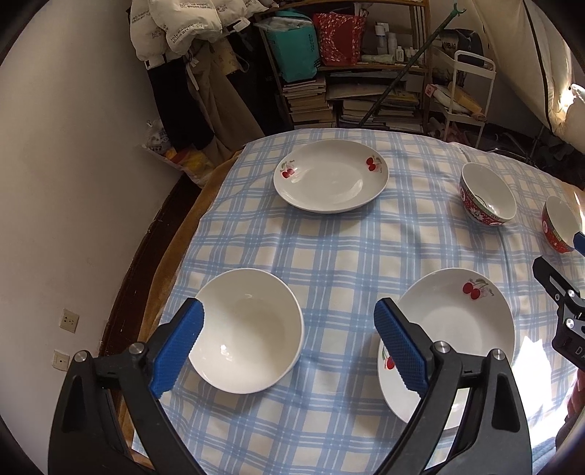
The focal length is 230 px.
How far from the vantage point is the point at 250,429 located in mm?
192

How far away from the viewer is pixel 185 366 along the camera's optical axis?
0.837 ft

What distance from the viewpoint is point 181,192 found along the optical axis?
1.141 meters

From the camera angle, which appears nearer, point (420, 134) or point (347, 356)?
point (347, 356)

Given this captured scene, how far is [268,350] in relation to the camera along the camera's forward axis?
24.4cm

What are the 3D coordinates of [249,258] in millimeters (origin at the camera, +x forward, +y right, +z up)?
(327, -59, -31)

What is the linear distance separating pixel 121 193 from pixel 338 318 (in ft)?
3.387

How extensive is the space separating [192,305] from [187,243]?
0.417m

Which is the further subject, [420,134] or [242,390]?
[420,134]

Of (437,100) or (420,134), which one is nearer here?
(437,100)

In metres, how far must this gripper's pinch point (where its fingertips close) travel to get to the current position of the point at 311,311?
0.145

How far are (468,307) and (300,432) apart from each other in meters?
0.250

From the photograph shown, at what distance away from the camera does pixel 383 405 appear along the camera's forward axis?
0.185 metres

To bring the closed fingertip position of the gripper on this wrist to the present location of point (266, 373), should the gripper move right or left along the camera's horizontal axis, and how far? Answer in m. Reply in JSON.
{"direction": "left", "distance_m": 0.025}

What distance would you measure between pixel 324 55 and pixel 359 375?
3.364 feet

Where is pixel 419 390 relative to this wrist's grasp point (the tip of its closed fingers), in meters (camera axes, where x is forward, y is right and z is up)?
(-0.075, 0.045, -0.018)

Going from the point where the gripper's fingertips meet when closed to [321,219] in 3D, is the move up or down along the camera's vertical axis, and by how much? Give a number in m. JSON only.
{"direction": "up", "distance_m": 0.063}

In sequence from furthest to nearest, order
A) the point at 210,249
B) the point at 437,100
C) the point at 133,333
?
the point at 133,333, the point at 437,100, the point at 210,249

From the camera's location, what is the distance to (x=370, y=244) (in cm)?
28.5

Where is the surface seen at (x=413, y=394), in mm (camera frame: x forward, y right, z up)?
(180, 140, -177)

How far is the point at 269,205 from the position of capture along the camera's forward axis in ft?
1.218

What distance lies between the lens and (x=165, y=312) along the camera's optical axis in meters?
0.315

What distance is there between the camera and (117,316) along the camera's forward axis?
2.604 ft

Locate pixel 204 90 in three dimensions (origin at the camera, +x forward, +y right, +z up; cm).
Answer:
(74.2, -35.0, 61.0)

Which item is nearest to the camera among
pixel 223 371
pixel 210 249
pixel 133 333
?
pixel 223 371

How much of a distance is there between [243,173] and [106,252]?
808 mm

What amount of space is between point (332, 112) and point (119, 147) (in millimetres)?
995
